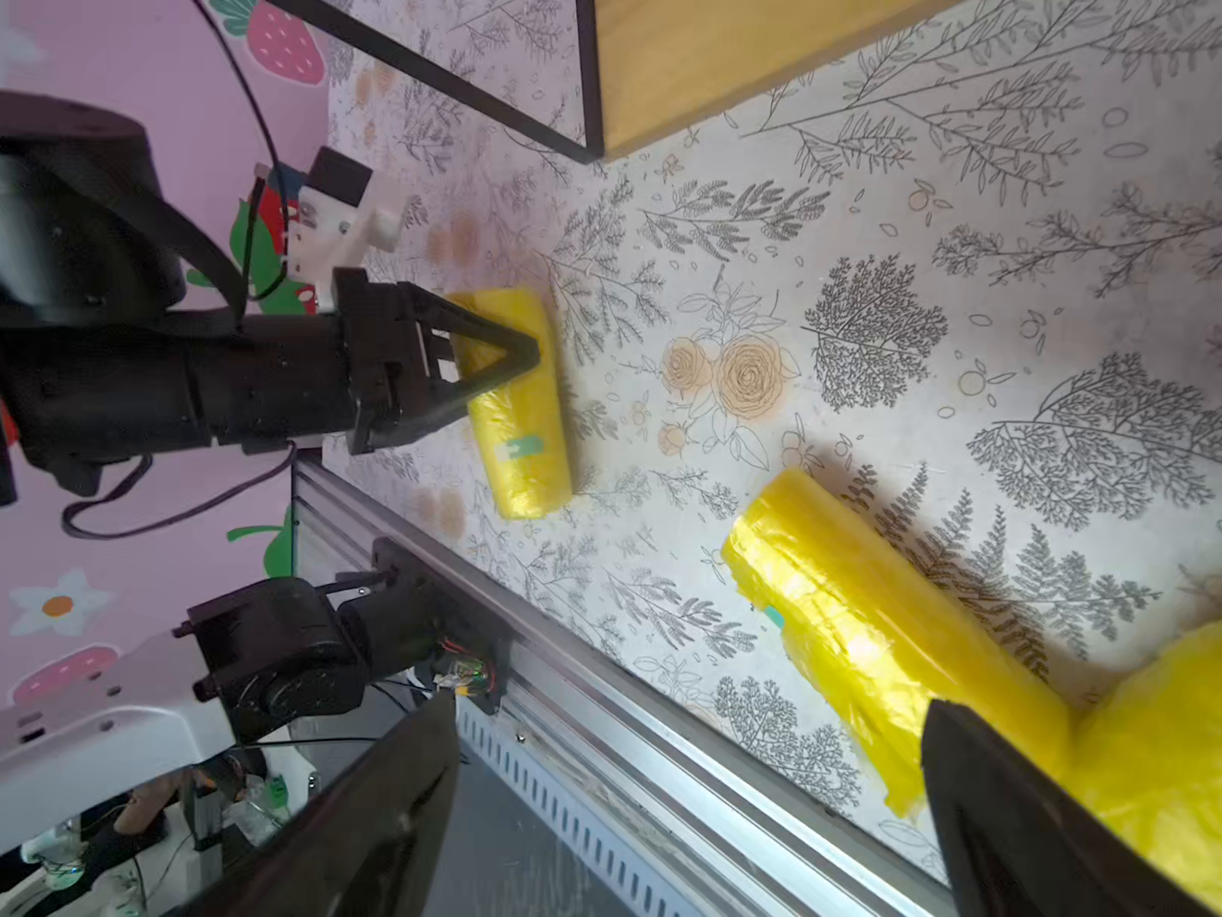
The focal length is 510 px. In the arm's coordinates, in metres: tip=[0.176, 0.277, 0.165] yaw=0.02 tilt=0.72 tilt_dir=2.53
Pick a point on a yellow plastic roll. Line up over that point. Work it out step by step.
Yellow plastic roll: pixel (889, 647)
Where the gripper would land: (873, 576)
Offset right in the picture ≈ 0.008 m
Offset up in the picture ≈ -0.021 m
Picture right, in the arm's axes = (cos(yaw), sin(yaw)) = (cos(0.02), sin(0.02)) = (1.000, 0.020)
Picture up, in the arm's axes = (-sin(yaw), cos(yaw)) = (-0.020, 1.000)
Move = offset right × picture right + offset up × picture up = 0.008 × (1.000, 0.020) + (-0.021) × (-0.020, 1.000) = (0.008, -0.021) m
Goal = tip + move = (0.176, 0.277) + (0.008, -0.021) = (0.184, 0.256) m
Distance to move = √(0.008² + (-0.021)²) = 0.022 m
Lined up to begin with (within 0.02 m)? 0.022 ≥ 0.02, so no
